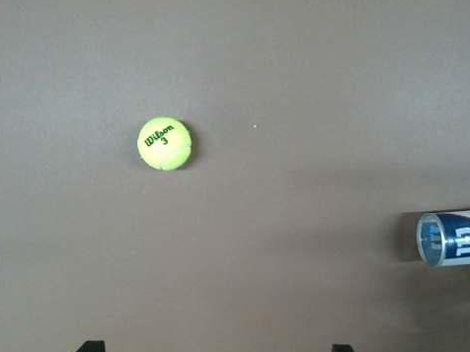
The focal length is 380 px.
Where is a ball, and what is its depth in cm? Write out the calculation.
Position in the image: (164, 143)
Edges: (137, 143), (191, 143)
Size in pixels = 191 - 137 = 54 px
True size ≈ 6.8 cm
Depth = focal length · true size / size in pixels = 380 · 6.8 / 54 = 47.9 cm
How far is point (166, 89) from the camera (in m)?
0.523
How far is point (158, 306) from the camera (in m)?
0.591
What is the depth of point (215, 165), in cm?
54.4
